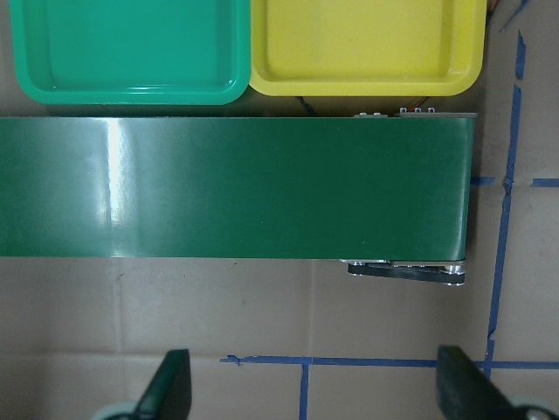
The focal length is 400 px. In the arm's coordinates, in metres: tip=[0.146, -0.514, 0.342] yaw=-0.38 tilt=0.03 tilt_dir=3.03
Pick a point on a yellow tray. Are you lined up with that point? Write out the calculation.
Yellow tray: at (315, 47)
Going straight down, the gripper lands at: (300, 239)
Error right in the image ≈ 0.023 m
Error up in the image ≈ 0.213 m
Image right, in the arm's axes = (cos(yaw), sin(yaw)) = (cos(-0.38), sin(-0.38)) = (0.929, -0.371)
Image up, in the arm's axes = (-sin(yaw), cos(yaw)) = (0.371, 0.929)
Move = error right × image right + error up × image up = 0.023 × (0.929, -0.371) + 0.213 × (0.371, 0.929) = (0.100, 0.189) m
Target = tip + move = (0.146, -0.514) + (0.100, 0.189) = (0.246, -0.325) m
Distance to move = √(0.100² + 0.189²) = 0.214 m
Lined up (within 0.02 m)? 0.214 ≥ 0.02, so no
